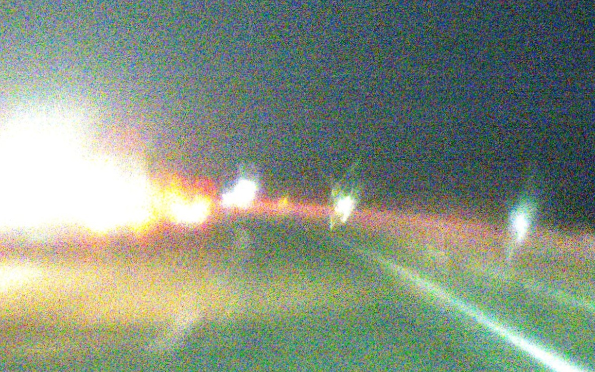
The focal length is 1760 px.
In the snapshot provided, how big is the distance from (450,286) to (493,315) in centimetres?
651

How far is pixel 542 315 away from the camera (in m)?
22.1

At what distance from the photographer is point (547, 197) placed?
26.0 meters

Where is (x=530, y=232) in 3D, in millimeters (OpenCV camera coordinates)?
(3442, 674, 25943)

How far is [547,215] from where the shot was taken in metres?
26.0

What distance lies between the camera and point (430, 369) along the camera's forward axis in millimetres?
15313

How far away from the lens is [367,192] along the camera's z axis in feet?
247

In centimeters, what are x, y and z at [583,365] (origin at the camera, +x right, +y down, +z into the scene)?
(257, 160, 1581)

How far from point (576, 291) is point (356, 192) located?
2046 inches

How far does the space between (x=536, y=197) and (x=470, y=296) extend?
1747mm

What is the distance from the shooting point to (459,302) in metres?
26.4

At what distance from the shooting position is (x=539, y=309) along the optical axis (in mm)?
21846

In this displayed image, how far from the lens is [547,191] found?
85.3 feet

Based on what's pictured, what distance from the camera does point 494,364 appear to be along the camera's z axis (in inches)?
636

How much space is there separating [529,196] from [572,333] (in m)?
7.12

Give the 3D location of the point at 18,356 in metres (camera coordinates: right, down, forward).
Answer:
(-2.58, 1.56, 16.33)
